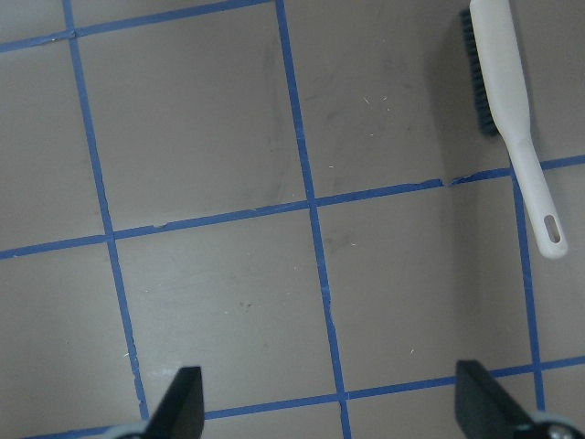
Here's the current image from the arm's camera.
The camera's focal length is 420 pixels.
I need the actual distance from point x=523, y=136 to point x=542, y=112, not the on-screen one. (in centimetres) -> ~8.3 cm
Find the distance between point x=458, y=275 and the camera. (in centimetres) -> Close to 50.1 cm.
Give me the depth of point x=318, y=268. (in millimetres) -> Depth: 504 mm.
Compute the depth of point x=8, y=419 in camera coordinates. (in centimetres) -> Roughly 53.1 cm from the viewpoint.
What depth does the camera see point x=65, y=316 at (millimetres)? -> The depth is 516 mm.
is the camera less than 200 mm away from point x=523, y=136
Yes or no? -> No.
